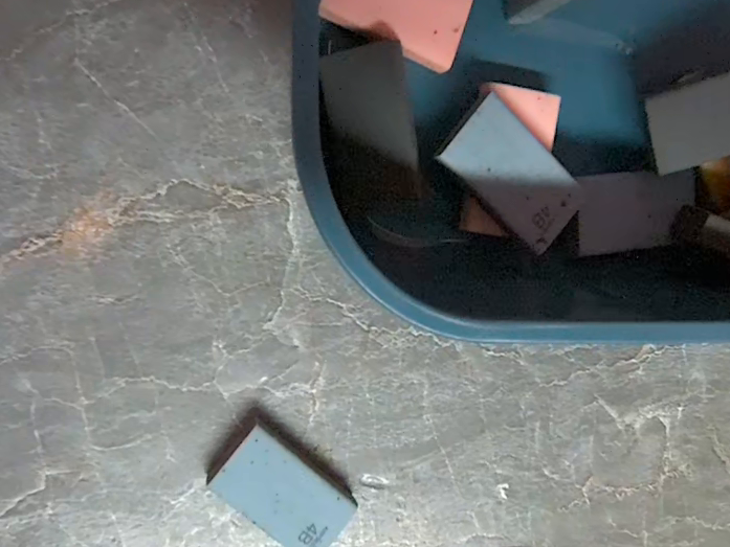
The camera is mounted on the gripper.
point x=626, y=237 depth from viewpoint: 238 mm
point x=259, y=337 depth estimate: 227 mm
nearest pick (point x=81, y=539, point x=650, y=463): Point x=81, y=539
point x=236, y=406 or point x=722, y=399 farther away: Point x=722, y=399
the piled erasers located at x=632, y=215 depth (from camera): 238 mm
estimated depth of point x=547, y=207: 220 mm
